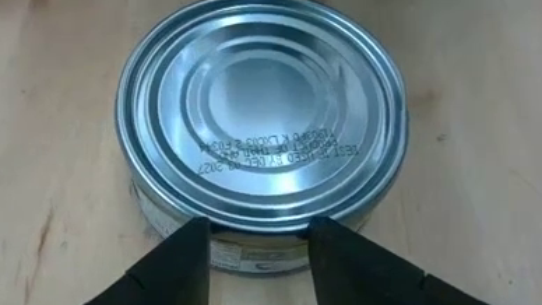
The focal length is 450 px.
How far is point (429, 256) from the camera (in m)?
0.137
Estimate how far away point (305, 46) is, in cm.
13.2
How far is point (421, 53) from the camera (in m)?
0.181
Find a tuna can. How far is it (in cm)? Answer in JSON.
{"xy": [263, 107], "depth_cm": 12.3}
